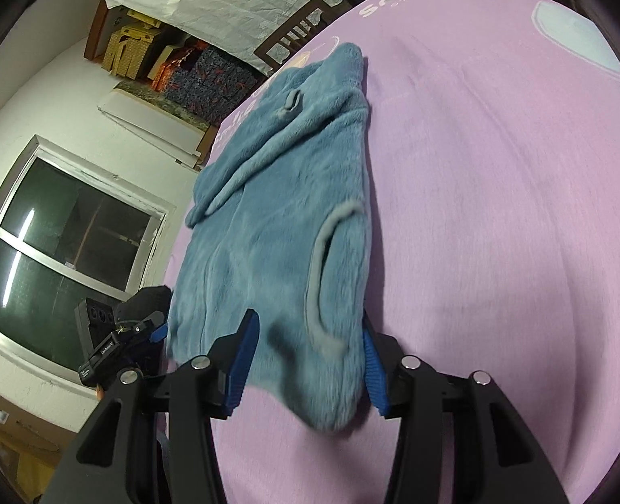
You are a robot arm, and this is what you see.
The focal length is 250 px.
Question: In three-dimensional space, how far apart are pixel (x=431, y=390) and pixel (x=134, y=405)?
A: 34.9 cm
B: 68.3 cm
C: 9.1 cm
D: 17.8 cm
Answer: C

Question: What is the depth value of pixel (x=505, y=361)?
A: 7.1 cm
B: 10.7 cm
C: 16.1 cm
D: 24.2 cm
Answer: A

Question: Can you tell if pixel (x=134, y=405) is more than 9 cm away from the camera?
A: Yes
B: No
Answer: B

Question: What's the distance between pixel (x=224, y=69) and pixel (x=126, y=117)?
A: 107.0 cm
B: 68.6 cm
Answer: B

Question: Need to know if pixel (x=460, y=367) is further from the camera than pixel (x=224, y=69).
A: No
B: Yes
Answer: A

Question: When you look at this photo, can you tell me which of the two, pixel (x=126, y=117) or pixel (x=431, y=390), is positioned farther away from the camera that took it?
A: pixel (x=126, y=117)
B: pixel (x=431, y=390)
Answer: A

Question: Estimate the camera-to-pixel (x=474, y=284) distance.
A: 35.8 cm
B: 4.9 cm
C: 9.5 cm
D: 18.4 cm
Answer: C

